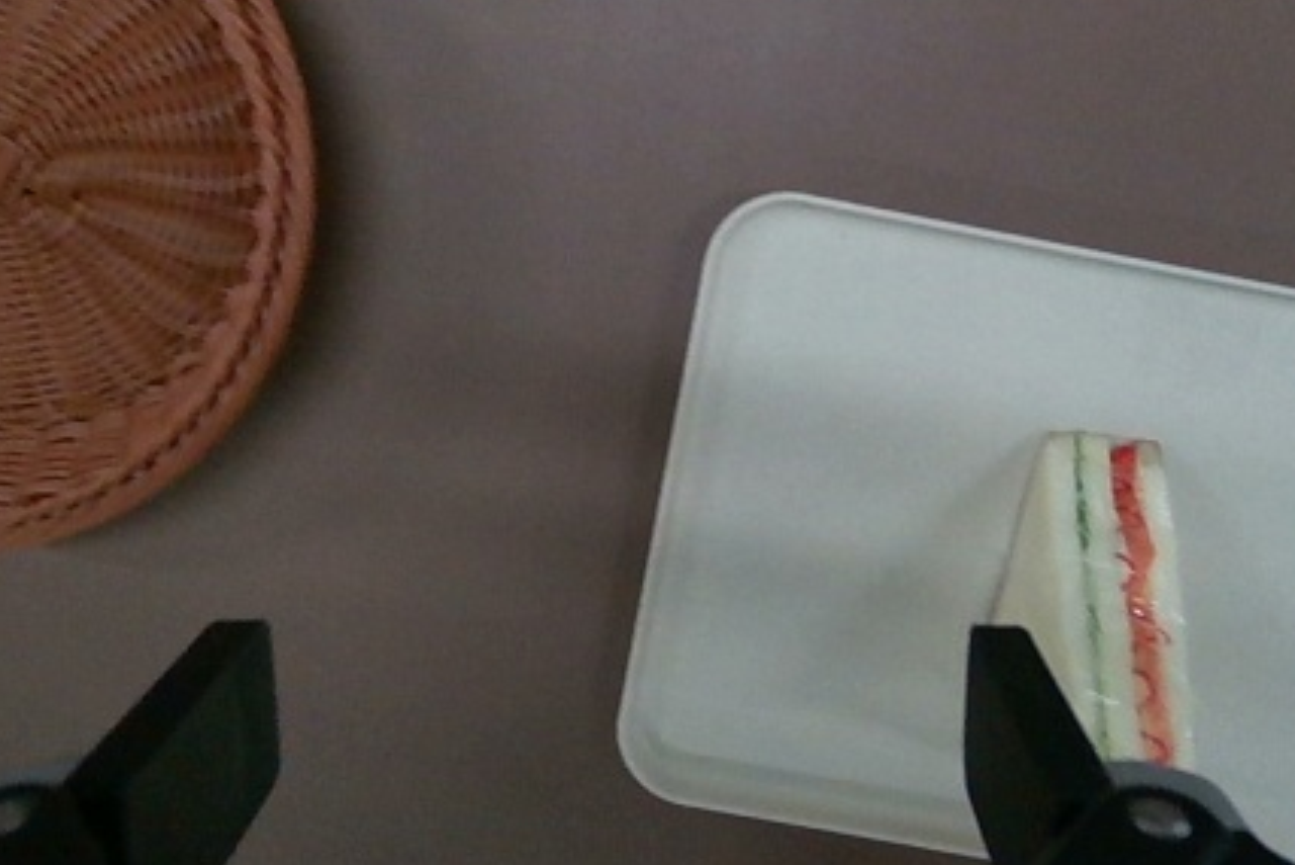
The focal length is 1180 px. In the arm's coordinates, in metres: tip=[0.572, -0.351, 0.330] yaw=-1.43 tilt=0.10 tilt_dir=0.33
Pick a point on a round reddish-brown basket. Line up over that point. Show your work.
Round reddish-brown basket: at (25, 138)
Going straight down, the gripper lands at: (698, 331)
Gap right in the picture ≈ -0.269 m
Gap up in the picture ≈ 0.082 m
Picture right, in the arm's axes = (cos(yaw), sin(yaw)) = (cos(-1.43), sin(-1.43)) = (0.140, -0.990)
Picture up, in the arm's axes = (-sin(yaw), cos(yaw)) = (0.990, 0.140)
Move = gap right × picture right + gap up × picture up = -0.269 × (0.140, -0.990) + 0.082 × (0.990, 0.140) = (0.044, 0.278) m
New position = tip + move = (0.572, -0.351) + (0.044, 0.278) = (0.616, -0.073) m
Distance to move = √(0.044² + 0.278²) = 0.281 m
Lined up before moving (within 0.02 m)? 0.281 ≥ 0.02, so no
